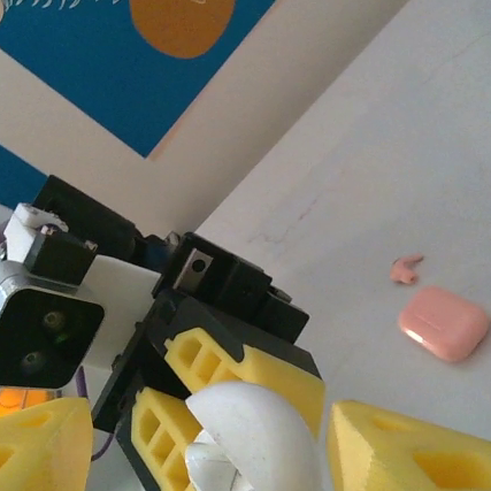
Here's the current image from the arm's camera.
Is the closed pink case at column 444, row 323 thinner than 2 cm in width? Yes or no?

no

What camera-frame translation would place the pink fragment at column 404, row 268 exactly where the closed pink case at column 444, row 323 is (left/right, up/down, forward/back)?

right 0.1 cm, then down 3.8 cm, then back 6.3 cm

